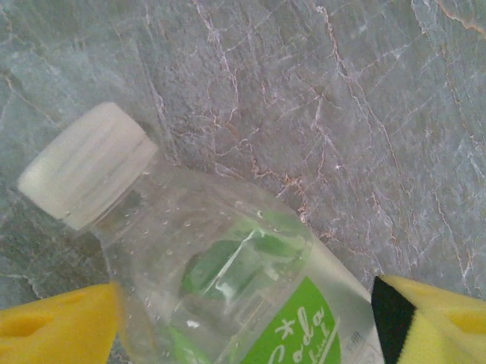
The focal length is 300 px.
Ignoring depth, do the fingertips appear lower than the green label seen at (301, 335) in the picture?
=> no
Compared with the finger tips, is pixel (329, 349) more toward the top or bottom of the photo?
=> bottom
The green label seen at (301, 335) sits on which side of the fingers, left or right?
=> right
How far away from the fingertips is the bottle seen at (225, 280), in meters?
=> 0.014
